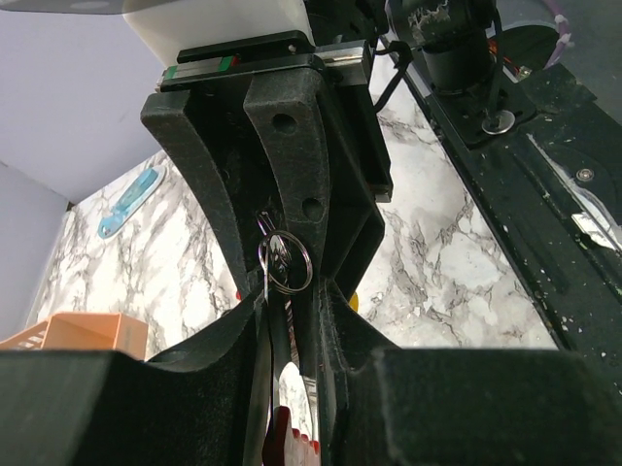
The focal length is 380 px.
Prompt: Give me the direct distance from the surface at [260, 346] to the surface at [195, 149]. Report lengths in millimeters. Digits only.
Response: 73

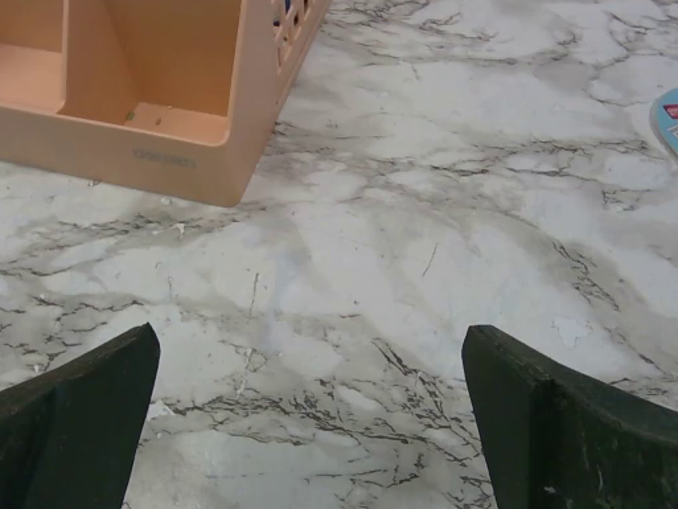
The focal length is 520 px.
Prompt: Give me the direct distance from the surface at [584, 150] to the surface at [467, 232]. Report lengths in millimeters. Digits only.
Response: 94

